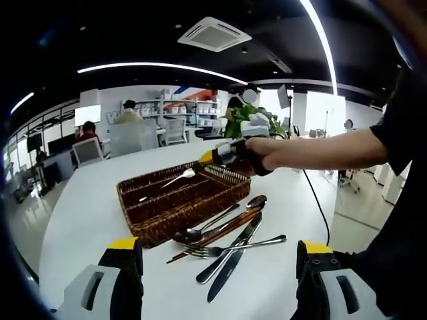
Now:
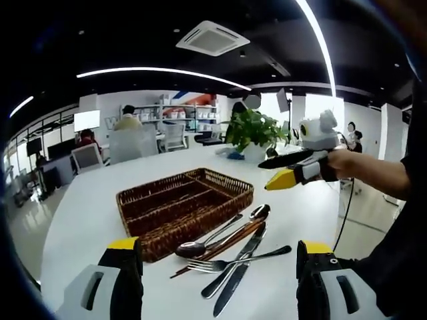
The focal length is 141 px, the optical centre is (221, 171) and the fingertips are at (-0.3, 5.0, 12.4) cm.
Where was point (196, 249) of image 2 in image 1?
[193, 236]
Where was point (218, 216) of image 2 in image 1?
[215, 204]
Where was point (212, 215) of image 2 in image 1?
[209, 203]
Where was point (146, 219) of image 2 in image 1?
[145, 206]
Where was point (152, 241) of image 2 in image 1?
[150, 226]
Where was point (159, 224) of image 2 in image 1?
[157, 211]
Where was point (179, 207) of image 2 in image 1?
[178, 195]
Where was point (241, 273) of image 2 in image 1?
[236, 260]
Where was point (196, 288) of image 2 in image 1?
[191, 273]
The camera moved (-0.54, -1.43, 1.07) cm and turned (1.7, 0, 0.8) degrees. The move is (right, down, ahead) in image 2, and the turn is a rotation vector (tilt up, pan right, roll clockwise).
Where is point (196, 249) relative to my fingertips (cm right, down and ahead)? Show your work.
Match in image 1: (193, 236)
Lens distortion: too large to triangulate
Estimated depth ≈ 22.0 cm
Right of the camera ≈ -4.3 cm
Down from the camera ≈ 13.8 cm
Offset = (right, down, depth) - fingertips = (-4.3, 13.8, 22.0) - (-0.3, 5.0, 12.4) = (-4.0, 8.8, 9.6) cm
Is that point where the fingertips would close? no
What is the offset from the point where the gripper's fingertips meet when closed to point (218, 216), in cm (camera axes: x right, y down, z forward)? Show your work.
Match in image 1: (215, 204)
Lens distortion: small
With the camera's turn undone = (215, 204) rotated by (-1.7, 0, -0.8) degrees = (215, 209)
Shift in y = 209 - 216 = -7 px, too small to triangulate
Estimated depth ≈ 29.5 cm
Right of the camera ≈ -0.6 cm
Down from the camera ≈ 9.7 cm
Offset = (right, down, depth) - fingertips = (-0.6, 9.7, 29.5) - (-0.3, 5.0, 12.4) = (-0.3, 4.7, 17.1) cm
Is that point where the fingertips would close? no
